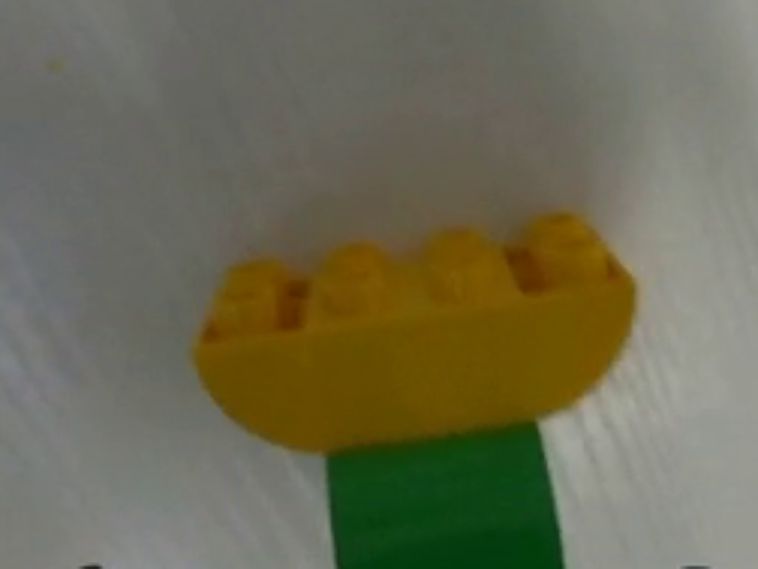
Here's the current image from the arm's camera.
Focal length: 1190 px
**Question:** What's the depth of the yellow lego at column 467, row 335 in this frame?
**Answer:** I'd say 16.2 cm.

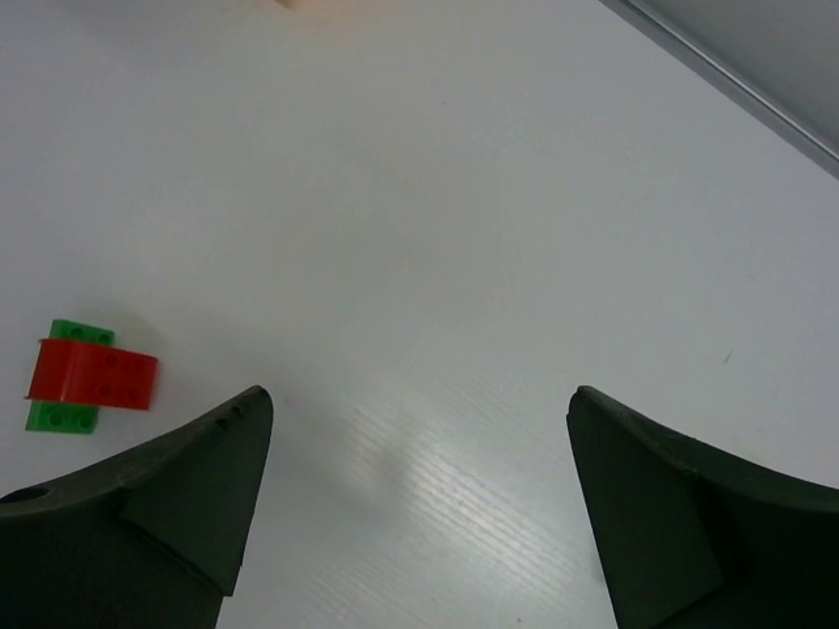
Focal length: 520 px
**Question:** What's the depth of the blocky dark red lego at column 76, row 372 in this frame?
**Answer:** I'd say 26.1 cm.

